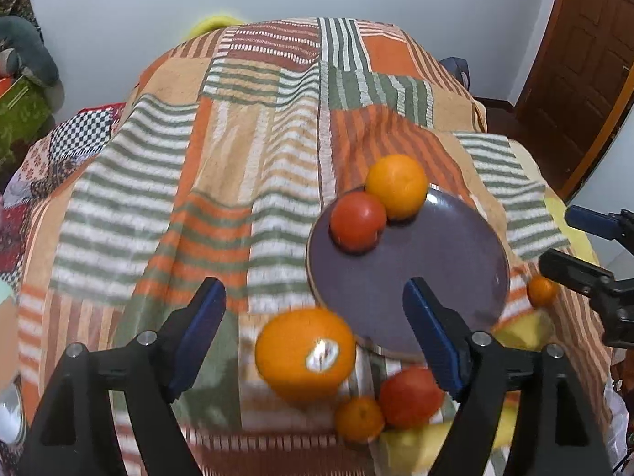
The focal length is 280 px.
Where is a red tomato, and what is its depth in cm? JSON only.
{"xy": [356, 219], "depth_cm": 23.0}
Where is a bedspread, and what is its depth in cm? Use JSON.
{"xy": [232, 168], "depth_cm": 30.8}
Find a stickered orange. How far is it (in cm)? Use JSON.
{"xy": [304, 353], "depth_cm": 14.5}
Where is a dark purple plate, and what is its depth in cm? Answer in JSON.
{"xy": [433, 273], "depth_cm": 23.8}
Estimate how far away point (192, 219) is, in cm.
24.5
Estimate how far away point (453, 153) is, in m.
0.35
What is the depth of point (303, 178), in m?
0.30
